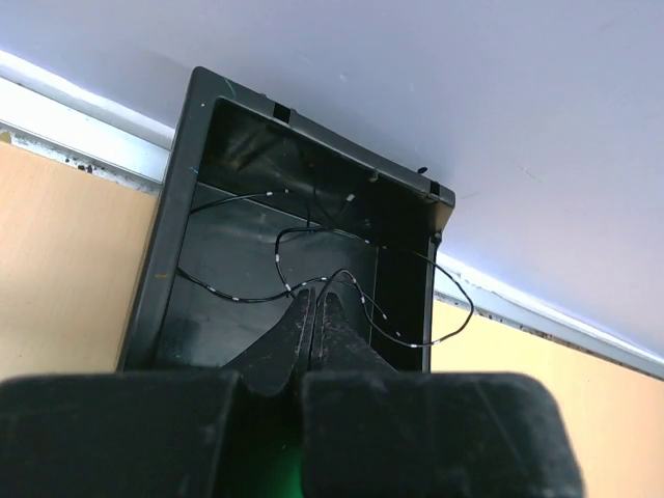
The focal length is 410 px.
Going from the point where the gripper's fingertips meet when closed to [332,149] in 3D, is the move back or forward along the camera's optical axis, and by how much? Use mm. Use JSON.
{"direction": "forward", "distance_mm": 27}

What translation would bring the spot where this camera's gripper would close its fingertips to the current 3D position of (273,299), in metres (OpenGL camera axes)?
(-0.029, -0.009, -0.079)

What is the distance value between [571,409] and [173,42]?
1.472 feet

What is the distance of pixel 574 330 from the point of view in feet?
1.456

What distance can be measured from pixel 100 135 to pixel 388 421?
22.1 centimetres

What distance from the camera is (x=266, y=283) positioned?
0.750 feet

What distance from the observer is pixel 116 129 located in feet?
0.674

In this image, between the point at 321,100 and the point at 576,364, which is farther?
the point at 576,364

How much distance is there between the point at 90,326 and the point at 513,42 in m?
0.198

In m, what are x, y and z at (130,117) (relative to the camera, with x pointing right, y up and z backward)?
(-0.103, 0.069, -0.202)

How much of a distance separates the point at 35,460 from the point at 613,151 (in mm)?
212

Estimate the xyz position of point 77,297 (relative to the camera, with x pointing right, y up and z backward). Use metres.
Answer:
(-0.112, -0.018, -0.175)

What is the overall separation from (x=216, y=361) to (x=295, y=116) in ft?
0.411

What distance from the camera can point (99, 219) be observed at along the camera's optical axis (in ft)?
0.607

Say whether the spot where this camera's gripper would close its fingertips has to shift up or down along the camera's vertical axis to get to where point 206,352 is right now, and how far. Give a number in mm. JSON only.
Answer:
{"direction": "down", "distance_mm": 33}

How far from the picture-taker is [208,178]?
0.211 metres

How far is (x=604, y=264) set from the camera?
29.1cm

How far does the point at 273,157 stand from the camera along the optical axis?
0.184m

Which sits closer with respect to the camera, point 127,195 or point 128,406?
point 128,406

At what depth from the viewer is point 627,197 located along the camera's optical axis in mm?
206

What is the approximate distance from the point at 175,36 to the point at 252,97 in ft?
0.127

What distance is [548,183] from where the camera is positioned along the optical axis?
0.678 feet

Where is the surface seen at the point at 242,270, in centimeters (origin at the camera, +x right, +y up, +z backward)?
(-5.1, -0.8, -22.2)

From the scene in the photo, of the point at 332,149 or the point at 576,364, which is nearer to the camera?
the point at 332,149

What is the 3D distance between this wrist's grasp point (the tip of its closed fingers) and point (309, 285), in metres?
0.096

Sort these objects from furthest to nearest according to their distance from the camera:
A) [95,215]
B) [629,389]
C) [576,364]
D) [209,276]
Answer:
[629,389], [576,364], [209,276], [95,215]

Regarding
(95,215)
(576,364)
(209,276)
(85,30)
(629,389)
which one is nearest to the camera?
(85,30)
